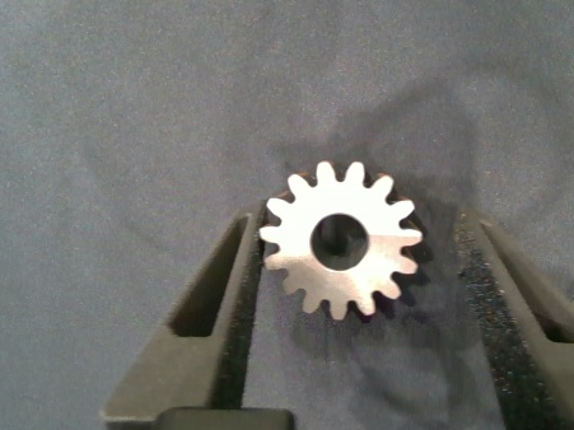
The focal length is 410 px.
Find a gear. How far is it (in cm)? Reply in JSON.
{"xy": [340, 272], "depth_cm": 10.6}
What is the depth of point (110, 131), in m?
0.13
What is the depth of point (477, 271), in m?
0.10
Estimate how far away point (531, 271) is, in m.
0.10
